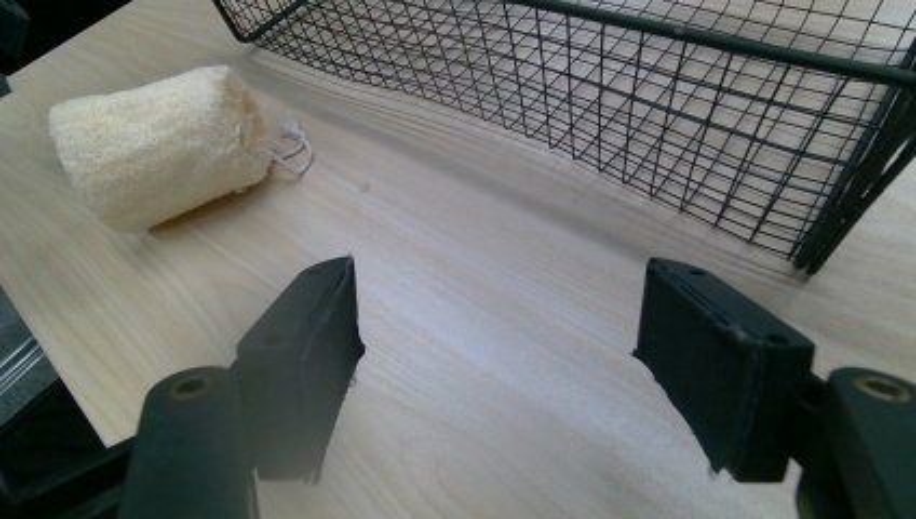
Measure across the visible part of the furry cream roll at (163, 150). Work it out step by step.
Physical size ≈ 5.7 cm
Opposite edges: (142, 87), (183, 210)
Size in pixels = √((183 - 142)² + (210 - 87)²) = 130 px
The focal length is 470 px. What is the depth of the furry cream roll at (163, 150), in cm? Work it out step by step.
Distance from the camera = focal length × physical size / size in pixels = 470 × 5.7 / 130 = 20.6 cm
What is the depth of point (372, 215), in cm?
22.2
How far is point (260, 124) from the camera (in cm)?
25.1
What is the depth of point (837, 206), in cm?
13.7
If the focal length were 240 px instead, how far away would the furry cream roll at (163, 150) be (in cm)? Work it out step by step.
Distance from the camera = focal length × physical size / size in pixels = 240 × 5.7 / 130 = 10.5 cm
